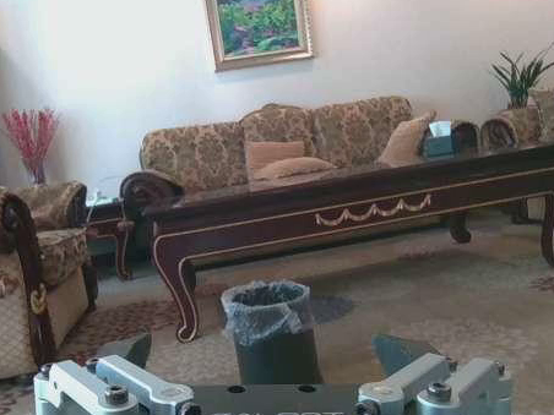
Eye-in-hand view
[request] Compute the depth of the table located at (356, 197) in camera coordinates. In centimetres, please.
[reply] 185.8cm from the camera.
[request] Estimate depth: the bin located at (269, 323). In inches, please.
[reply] I'd say 46.8in.
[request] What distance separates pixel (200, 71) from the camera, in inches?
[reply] Its depth is about 151.2in.
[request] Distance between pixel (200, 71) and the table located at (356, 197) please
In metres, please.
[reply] Close to 2.414m.
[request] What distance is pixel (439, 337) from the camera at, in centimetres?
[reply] I'd estimate 152.2cm.
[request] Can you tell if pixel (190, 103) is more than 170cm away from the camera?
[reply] yes
